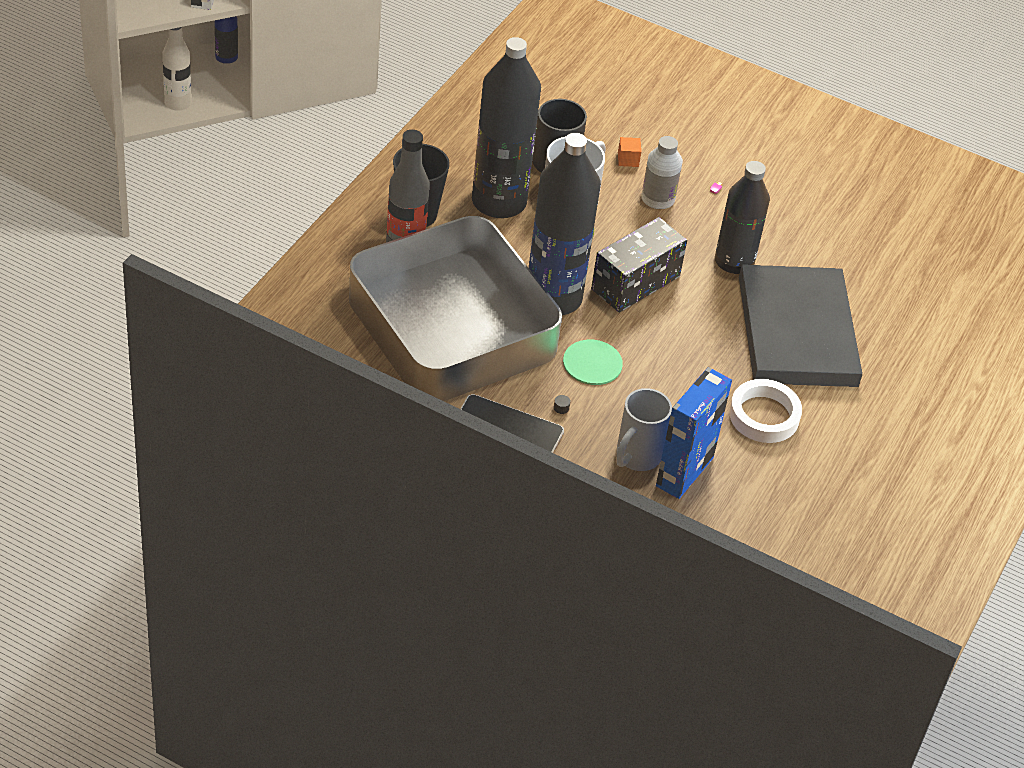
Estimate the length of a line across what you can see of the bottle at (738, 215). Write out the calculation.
Real span ≈ 6.2 cm
Endpoints: (724, 212), (764, 221)
Apparent span = √((764 - 724)² + (221 - 212)²) = 41 px
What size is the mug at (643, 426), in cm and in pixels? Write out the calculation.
Real span ≈ 11.4 cm
Endpoints: (635, 469), (651, 389)
Apparent span = √((651 - 635)² + (469 - 389)²) = 82 px
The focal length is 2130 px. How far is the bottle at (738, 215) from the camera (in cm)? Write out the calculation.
Distance from the camera = focal length × real span / apparent span = 2130 × 6.2 / 41 = 322.1 cm
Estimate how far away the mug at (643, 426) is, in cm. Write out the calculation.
Distance from the camera = focal length × real span / apparent span = 2130 × 11.4 / 82 = 296.1 cm
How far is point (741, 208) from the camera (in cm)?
320.4
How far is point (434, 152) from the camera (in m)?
3.279
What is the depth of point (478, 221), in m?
3.236
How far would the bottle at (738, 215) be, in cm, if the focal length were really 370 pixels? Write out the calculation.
Distance from the camera = focal length × real span / apparent span = 370 × 6.2 / 41 = 56.0 cm
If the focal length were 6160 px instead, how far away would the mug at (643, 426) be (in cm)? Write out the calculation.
Distance from the camera = focal length × real span / apparent span = 6160 × 11.4 / 82 = 856.4 cm
